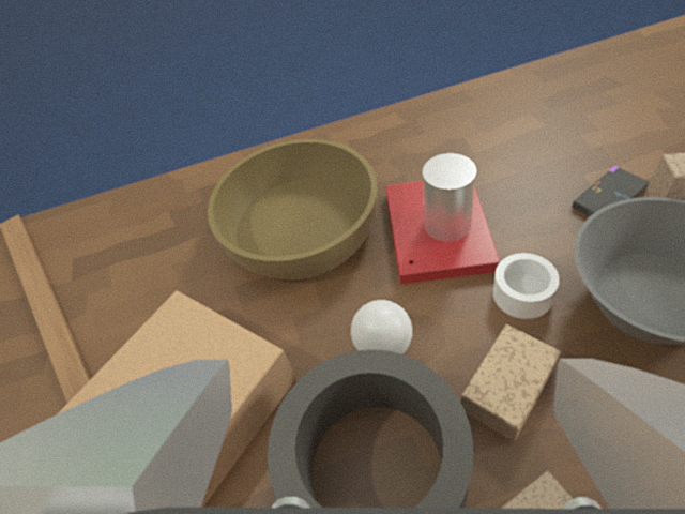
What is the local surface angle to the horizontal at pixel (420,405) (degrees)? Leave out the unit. 90
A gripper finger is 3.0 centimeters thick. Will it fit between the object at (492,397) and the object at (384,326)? Yes
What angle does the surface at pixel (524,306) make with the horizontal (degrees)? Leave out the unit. 90
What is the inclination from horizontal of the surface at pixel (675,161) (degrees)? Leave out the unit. 1
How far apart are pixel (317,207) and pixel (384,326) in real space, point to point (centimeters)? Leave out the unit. 15.8
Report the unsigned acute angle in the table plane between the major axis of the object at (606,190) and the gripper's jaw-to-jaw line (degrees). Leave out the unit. 40
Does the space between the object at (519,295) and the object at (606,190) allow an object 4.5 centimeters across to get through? Yes
